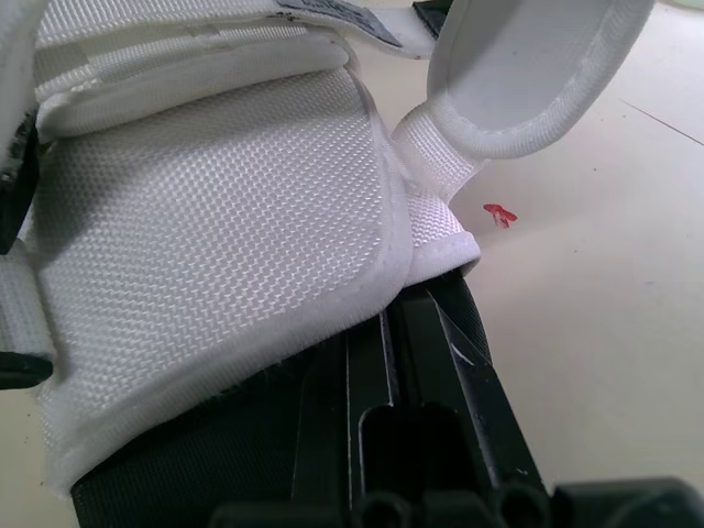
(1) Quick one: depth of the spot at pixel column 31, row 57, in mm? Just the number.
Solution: 63
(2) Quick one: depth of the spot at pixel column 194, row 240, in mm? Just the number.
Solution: 76
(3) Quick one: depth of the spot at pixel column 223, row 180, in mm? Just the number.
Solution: 81
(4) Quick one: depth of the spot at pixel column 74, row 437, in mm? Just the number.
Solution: 71
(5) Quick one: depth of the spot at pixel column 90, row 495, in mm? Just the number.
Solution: 74
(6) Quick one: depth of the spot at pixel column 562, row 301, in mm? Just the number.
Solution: 135
